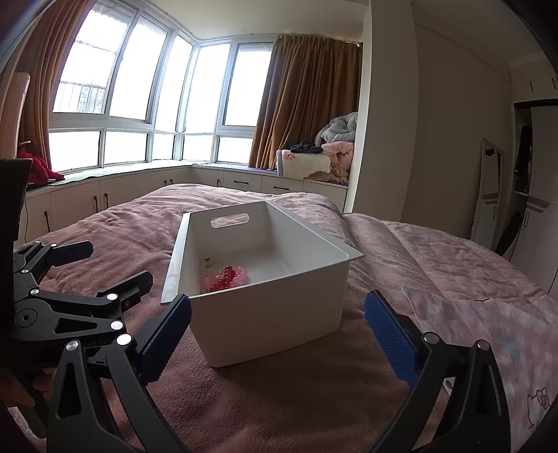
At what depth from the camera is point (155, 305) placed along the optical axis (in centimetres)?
26.1

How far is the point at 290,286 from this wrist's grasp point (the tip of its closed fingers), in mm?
47

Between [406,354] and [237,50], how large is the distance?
9.926 ft

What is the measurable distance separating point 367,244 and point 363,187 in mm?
952

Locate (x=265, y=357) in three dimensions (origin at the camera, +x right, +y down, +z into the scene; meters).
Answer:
(-0.014, 0.132, 0.197)

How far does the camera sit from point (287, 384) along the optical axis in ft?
0.546

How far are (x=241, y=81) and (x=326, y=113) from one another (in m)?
1.092

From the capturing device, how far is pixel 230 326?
16.8 centimetres

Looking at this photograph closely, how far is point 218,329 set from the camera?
165mm

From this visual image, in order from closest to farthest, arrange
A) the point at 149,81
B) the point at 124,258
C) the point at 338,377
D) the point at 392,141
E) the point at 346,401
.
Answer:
1. the point at 346,401
2. the point at 338,377
3. the point at 124,258
4. the point at 392,141
5. the point at 149,81

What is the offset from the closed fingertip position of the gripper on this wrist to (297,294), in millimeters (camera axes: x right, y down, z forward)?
(15, 18, 51)

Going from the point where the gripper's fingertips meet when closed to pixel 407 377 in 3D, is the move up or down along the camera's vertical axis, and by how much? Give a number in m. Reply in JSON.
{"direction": "down", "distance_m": 0.020}

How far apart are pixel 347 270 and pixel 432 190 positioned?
1674 mm

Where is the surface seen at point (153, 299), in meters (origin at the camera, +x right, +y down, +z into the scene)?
(-0.190, 0.102, 0.273)

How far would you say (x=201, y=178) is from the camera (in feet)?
6.109

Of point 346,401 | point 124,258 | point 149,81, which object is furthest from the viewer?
point 149,81

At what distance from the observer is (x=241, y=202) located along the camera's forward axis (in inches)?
30.38

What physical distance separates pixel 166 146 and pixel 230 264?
8.343ft

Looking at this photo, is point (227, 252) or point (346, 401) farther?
point (227, 252)

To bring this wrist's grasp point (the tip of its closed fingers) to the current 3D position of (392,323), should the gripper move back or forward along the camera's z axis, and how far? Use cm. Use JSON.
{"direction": "back", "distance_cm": 5.1}

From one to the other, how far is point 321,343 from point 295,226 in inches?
6.51

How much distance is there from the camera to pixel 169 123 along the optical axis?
2.154 m

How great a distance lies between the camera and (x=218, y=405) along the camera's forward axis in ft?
0.457

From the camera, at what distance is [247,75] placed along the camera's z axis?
203.9 centimetres

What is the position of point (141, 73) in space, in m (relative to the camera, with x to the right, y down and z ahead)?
(-1.399, -1.626, 1.386)

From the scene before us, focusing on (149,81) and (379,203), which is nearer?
(379,203)
